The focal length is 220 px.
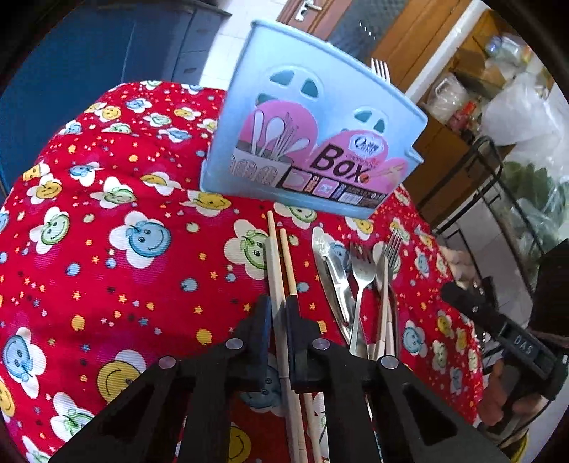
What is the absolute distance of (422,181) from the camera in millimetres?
802

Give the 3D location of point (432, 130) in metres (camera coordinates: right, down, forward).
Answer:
(0.728, -0.541, 0.757)

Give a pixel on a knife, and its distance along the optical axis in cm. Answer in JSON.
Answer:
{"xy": [329, 268], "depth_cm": 16.5}

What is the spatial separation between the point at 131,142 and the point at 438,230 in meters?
0.78

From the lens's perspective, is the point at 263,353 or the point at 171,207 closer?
the point at 263,353

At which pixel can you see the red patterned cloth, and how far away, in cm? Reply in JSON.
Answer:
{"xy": [107, 249], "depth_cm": 9.8}

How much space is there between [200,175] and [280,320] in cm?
14.4

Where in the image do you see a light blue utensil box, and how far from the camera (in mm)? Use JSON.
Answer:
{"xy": [306, 139], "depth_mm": 135}

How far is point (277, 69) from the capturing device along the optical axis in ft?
0.32

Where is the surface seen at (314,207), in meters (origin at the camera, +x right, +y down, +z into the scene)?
(0.031, -0.033, 0.196)

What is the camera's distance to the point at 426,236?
304 millimetres

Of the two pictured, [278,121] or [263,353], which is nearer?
[263,353]

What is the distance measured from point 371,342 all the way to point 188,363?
0.13 meters

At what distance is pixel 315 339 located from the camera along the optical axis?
0.269 ft

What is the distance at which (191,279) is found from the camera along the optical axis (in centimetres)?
11.9

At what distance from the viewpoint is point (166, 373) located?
58 millimetres

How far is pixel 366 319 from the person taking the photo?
0.16m

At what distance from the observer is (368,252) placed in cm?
19.4

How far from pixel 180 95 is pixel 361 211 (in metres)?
0.30

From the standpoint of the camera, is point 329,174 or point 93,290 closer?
point 93,290
